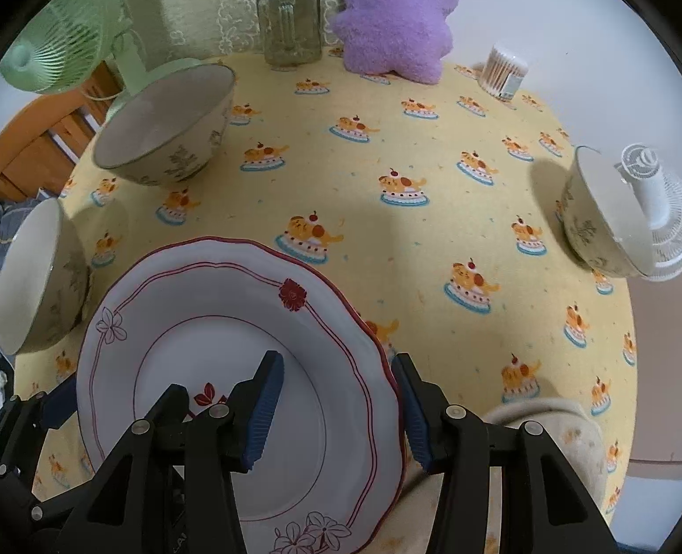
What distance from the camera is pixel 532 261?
182 millimetres

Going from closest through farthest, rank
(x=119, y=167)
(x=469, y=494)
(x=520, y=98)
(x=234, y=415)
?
1. (x=469, y=494)
2. (x=234, y=415)
3. (x=119, y=167)
4. (x=520, y=98)

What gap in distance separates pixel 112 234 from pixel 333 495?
25.8 centimetres

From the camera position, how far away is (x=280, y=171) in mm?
201

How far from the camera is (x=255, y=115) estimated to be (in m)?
0.23

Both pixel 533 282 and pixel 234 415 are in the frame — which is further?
pixel 533 282

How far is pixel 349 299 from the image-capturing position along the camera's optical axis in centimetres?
16.7

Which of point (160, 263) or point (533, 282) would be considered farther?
point (533, 282)

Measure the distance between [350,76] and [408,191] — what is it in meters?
0.19

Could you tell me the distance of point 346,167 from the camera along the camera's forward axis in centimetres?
20.3

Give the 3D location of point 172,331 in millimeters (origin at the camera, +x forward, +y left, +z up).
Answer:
(123, 90, -28)

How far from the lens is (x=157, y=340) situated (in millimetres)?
121

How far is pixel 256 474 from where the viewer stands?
0.10m

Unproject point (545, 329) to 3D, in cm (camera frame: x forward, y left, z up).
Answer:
(16.3, -15.7, -3.8)

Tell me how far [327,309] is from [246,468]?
2.57 inches

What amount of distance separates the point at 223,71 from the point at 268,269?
0.18 meters

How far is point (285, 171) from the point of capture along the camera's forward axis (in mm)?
200

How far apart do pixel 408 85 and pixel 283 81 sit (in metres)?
0.14

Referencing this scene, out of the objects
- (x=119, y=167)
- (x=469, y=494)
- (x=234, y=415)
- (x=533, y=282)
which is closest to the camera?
(x=469, y=494)

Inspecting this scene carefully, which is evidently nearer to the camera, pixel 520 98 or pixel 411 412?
pixel 411 412

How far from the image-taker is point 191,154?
0.502ft

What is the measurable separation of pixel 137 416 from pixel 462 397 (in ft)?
0.65

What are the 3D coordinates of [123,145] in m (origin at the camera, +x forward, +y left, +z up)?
(0.158, 0.186, 0.117)
